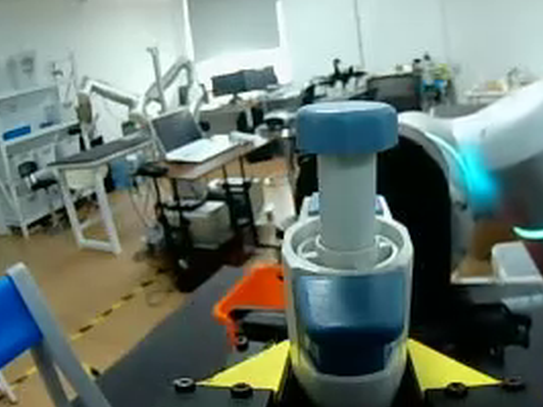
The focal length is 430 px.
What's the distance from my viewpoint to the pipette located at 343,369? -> 0.10 metres
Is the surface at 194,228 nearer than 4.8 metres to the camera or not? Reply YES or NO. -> YES
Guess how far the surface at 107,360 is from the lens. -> 1.93 metres
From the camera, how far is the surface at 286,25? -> 5.45 metres
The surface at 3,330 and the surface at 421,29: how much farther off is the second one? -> 4.26 metres
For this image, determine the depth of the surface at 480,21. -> 4.26 metres
